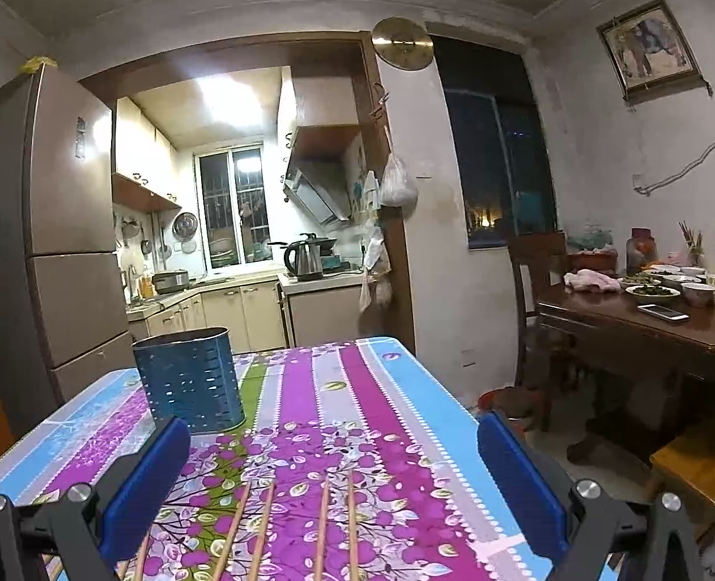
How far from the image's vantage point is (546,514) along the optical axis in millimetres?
62

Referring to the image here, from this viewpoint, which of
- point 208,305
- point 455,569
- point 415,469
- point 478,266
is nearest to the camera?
point 455,569

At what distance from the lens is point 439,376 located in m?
1.781

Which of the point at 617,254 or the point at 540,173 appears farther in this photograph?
the point at 540,173

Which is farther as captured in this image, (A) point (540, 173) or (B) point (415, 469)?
(A) point (540, 173)

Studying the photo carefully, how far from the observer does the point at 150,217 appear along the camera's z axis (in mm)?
3145

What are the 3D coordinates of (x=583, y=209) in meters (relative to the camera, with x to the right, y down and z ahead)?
(1.505, -0.569, 1.923)

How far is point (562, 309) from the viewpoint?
0.916 metres

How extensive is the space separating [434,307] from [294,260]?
876mm

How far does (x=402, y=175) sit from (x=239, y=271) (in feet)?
8.271

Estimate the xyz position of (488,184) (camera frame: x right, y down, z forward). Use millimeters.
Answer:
(755, -619, 1849)

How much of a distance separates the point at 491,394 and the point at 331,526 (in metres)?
1.700

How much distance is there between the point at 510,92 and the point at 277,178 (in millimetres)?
2584

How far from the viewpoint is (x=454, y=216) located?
1724 millimetres

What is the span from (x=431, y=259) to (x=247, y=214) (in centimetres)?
260.9

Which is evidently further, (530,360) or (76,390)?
(530,360)

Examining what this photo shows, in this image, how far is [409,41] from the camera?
1.555m

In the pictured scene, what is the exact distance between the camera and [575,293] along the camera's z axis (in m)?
1.074

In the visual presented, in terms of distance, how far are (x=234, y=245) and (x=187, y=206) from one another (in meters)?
0.702

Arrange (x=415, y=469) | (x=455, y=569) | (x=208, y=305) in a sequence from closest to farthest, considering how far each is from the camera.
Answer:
(x=455, y=569), (x=415, y=469), (x=208, y=305)

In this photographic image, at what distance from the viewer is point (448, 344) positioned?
69.80 inches

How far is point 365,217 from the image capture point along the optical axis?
2.185 m

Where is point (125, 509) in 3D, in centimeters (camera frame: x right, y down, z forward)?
(-5.5, 5.2, 5.7)
